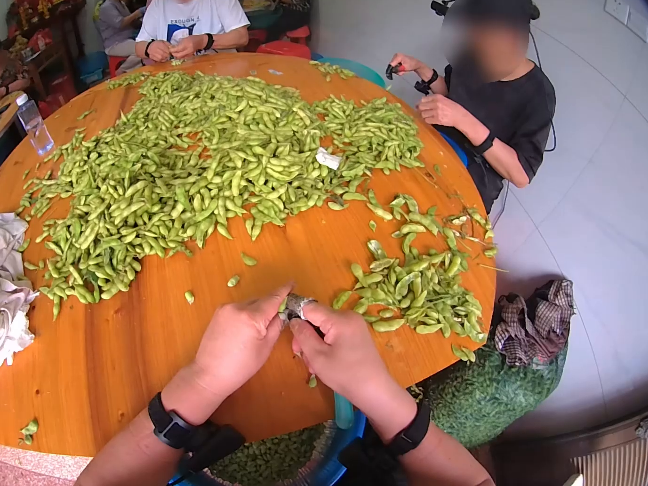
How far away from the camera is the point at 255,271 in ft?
1.28

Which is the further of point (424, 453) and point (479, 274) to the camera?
point (479, 274)

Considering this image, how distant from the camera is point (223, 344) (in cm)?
24.9

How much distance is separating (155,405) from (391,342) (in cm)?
29.7

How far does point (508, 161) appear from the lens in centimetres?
65.0

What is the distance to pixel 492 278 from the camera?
46.7 cm

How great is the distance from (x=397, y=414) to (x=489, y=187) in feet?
2.71

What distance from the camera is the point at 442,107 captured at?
2.070 ft

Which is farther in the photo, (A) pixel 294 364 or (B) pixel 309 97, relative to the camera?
(B) pixel 309 97

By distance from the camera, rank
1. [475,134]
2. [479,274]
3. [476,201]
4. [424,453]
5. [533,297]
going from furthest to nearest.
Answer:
[533,297]
[475,134]
[476,201]
[479,274]
[424,453]

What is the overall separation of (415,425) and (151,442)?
0.26 metres

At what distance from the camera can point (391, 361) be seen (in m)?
0.35

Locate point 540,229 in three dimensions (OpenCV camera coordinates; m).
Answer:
(0.774, -0.050, 0.813)

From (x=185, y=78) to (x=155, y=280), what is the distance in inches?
24.13

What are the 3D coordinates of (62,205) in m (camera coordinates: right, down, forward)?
(-0.497, -0.077, 0.384)

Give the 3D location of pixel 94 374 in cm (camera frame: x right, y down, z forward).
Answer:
(-28.6, 17.0, 25.4)

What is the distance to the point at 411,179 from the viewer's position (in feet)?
1.84

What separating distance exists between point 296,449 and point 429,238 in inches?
18.89

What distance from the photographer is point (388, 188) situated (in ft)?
1.75

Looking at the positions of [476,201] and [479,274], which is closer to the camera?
[479,274]

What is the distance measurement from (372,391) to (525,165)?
2.450ft

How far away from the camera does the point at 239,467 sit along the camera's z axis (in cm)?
42.1

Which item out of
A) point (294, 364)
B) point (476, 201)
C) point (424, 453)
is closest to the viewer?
point (424, 453)
